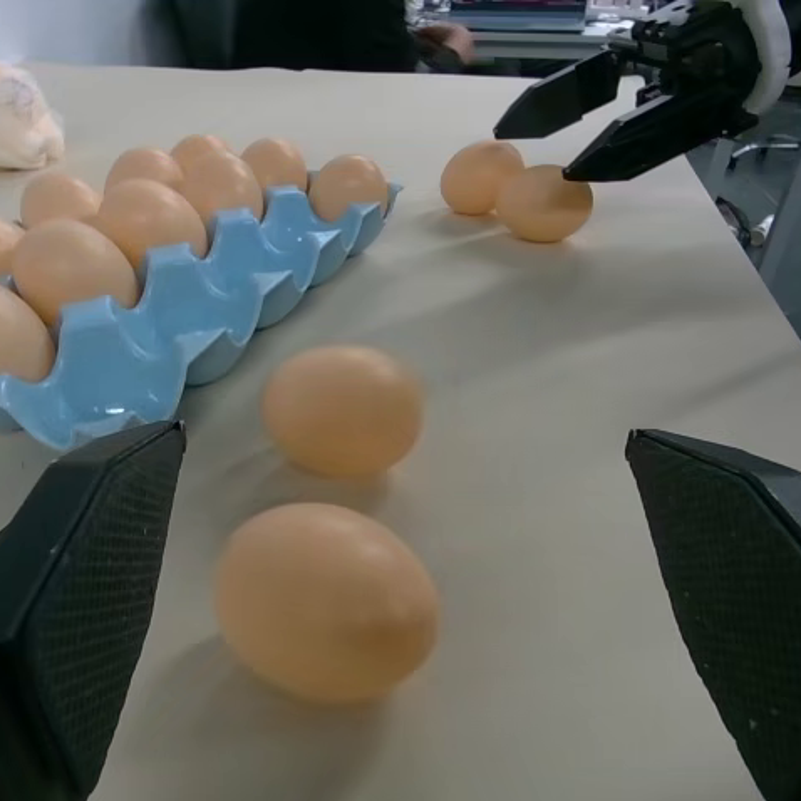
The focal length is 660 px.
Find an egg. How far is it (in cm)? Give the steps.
Pixel: (324, 602)
Edges: (224, 553), (428, 655)
Span in pixels = sqrt((428 - 224)**2 + (655 - 553)**2) = 228 px
True span ~ 4.8 cm
Distance from the camera = focal length * true span / span in pixels = 660 * 4.8 / 228 = 13.9 cm
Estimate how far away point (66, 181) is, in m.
0.299
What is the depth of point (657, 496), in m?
0.095
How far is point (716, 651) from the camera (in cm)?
7.8
